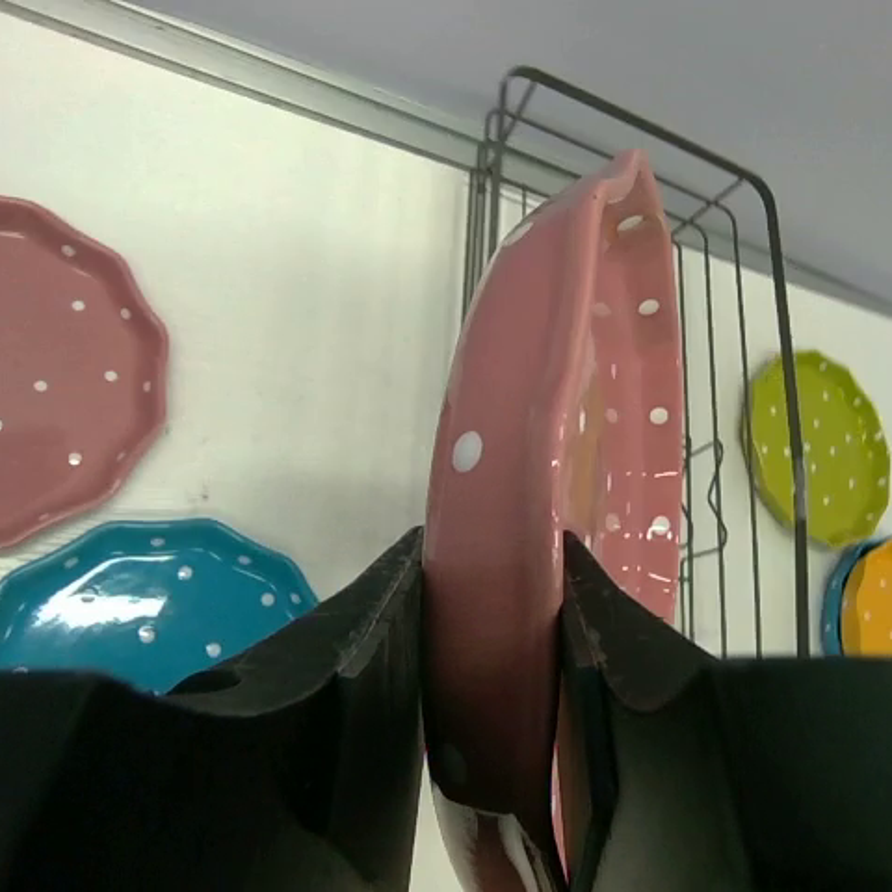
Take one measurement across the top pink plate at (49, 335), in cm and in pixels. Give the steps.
True size: about 17.6 cm
Edges: (51, 214), (51, 523)
Size in the image = 523 - 214 = 309 px
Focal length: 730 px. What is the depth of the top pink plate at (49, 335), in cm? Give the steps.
Depth = focal length * true size / size in the image = 730 * 17.6 / 309 = 41.6 cm
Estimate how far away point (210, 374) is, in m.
0.451
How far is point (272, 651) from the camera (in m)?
0.083
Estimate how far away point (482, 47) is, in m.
0.506
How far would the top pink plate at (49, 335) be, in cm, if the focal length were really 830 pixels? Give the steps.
Depth = focal length * true size / size in the image = 830 * 17.6 / 309 = 47.3 cm
